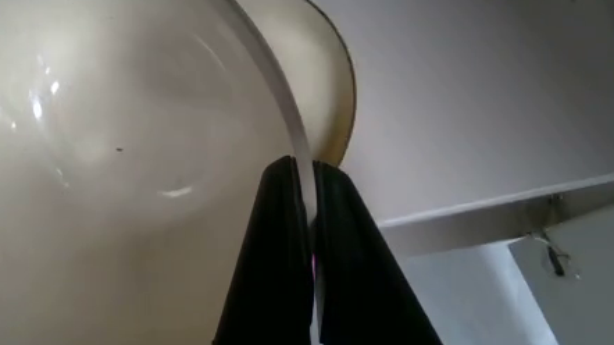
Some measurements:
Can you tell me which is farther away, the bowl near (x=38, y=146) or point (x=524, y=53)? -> point (x=524, y=53)
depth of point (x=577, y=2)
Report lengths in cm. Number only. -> 20.7
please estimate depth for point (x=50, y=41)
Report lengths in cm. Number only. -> 15.6
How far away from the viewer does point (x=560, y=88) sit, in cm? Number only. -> 20.2
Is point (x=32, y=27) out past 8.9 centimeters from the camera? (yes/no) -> Yes
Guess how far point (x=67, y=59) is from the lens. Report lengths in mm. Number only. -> 161
